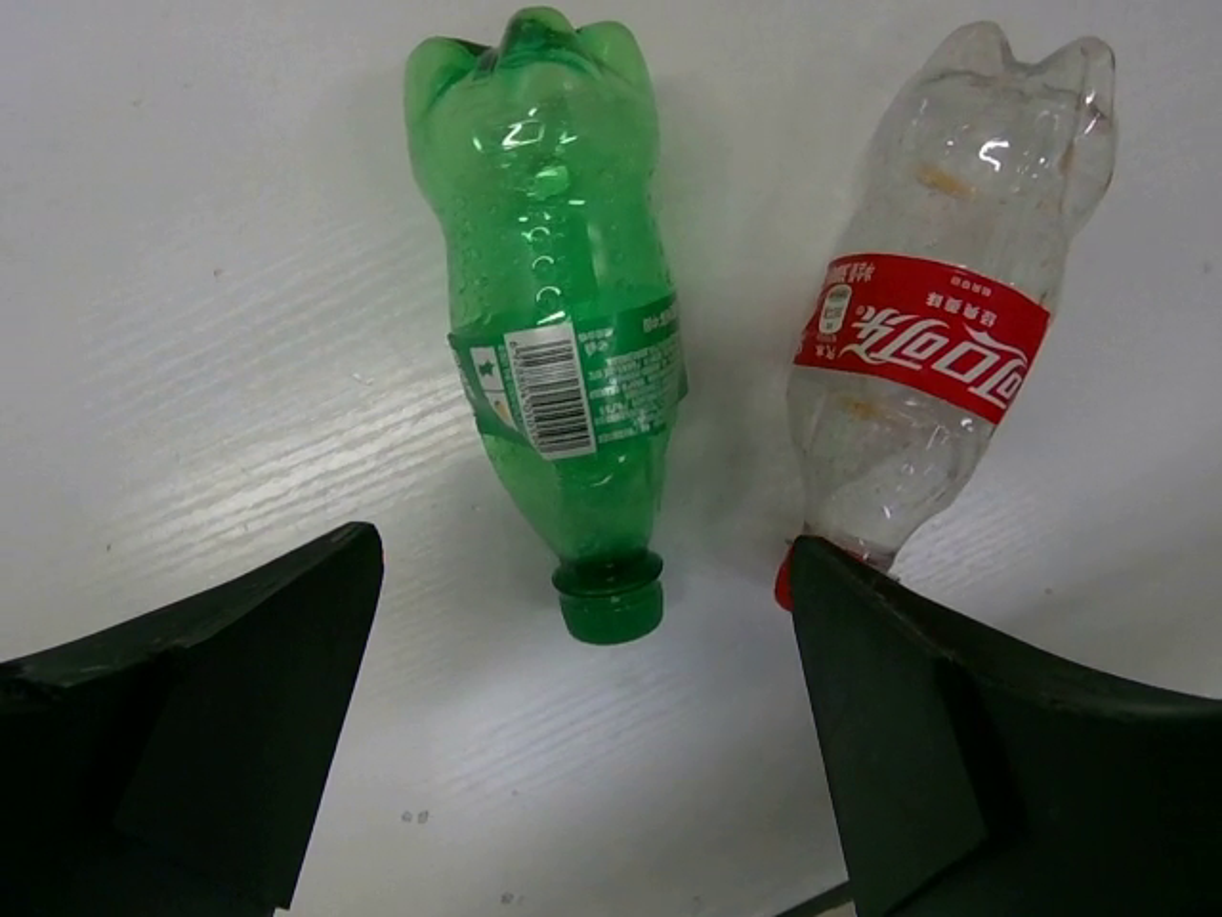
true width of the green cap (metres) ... 0.029
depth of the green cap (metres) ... 0.207
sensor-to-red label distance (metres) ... 0.178
